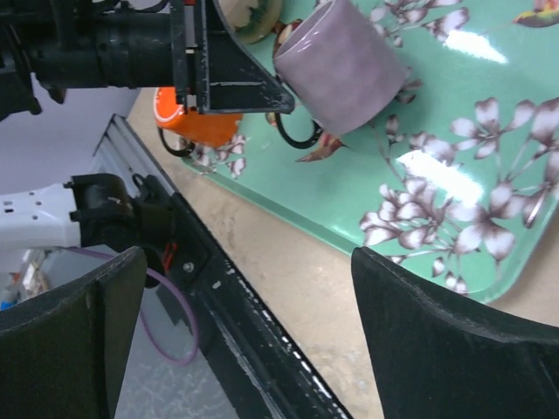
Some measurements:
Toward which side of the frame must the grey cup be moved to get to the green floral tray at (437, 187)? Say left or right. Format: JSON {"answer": "right"}
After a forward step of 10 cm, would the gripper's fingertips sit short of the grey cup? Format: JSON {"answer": true}
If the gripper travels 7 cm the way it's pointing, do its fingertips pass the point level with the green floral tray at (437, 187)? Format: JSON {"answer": false}
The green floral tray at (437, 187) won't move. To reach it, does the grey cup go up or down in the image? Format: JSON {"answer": "down"}
